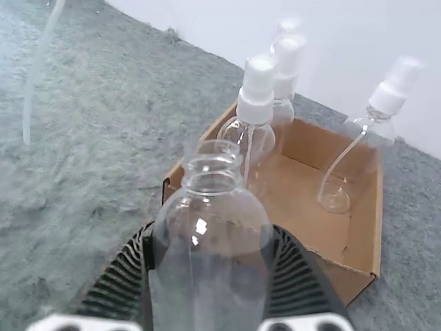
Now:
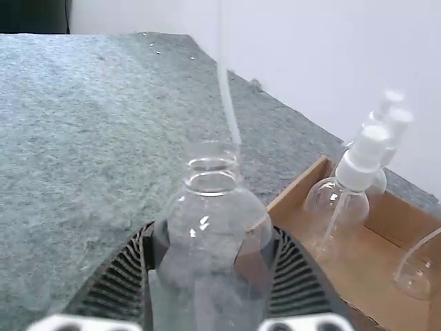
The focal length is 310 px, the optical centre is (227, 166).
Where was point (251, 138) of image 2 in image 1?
[172, 91]
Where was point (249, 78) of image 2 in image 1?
[164, 28]
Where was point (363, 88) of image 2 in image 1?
[276, 22]
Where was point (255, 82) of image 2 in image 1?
[171, 31]
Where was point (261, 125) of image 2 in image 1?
[182, 77]
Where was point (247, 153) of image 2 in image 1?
[169, 108]
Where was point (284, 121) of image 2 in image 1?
[207, 69]
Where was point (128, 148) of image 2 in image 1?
[35, 124]
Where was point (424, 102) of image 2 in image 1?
[333, 28]
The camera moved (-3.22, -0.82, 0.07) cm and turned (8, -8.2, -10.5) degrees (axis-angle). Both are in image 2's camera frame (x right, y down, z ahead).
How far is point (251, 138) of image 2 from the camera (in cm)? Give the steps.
Match in image 1: (172, 91)
Lens distortion: small
Corrected for the turn = (172, 91) rotated by (-8, 8.2, 10.5) degrees = (228, 132)
Shift in x = 228 − 251 = -23 px
Pixels from centre = 228 − 227 = 1 px
Depth = (focal length × move right − pixels from centre × move ahead) / shift = (310 × (-3.22) − 1 × 0.07) / (-23) = (-998.2 − 0.07) / (-23) = -998.27 / (-23) = 43.4 cm
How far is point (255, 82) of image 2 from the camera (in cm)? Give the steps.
Match in image 1: (171, 31)
Lens distortion: small
Corrected for the turn = (171, 31) rotated by (-8, 8.2, 10.5) degrees = (238, 77)
Shift in x = 238 − 255 = -17 px
Pixels from centre = 238 − 227 = 11 px
Depth = (focal length × move right − pixels from centre × move ahead) / shift = (310 × (-3.22) − 11 × 0.07) / (-17) = (-998.2 − 0.77) / (-17) = -998.97 / (-17) = 58.8 cm
